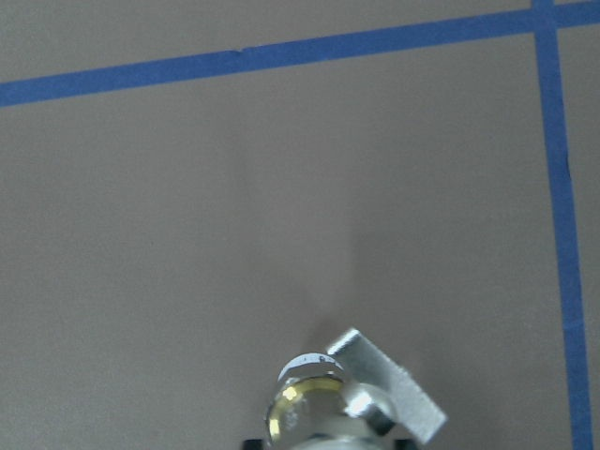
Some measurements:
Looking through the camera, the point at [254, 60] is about 194 mm away.
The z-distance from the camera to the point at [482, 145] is 200 mm.
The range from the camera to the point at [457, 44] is 195 mm.
